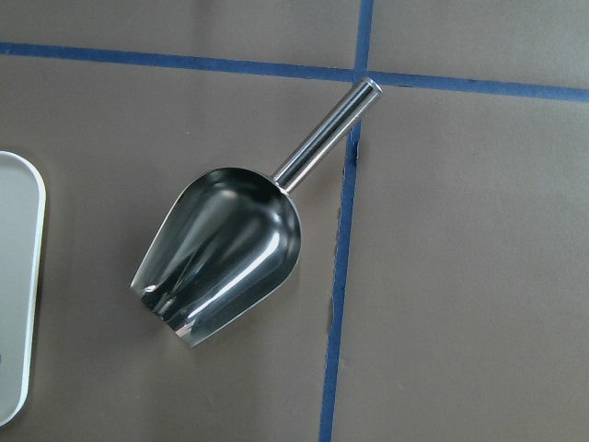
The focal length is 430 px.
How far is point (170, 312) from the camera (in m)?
0.330
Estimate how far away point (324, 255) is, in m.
0.340
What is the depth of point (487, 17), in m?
0.336
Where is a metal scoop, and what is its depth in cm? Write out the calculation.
Pixel: (225, 246)
Edges: (155, 314), (380, 88)
Apparent size = sqrt((380 - 155)**2 + (314 - 88)**2) = 319 px
Physical size ~ 23.6 cm
Distance = focal length * physical size / apparent size = 430 * 23.6 / 319 = 31.8 cm
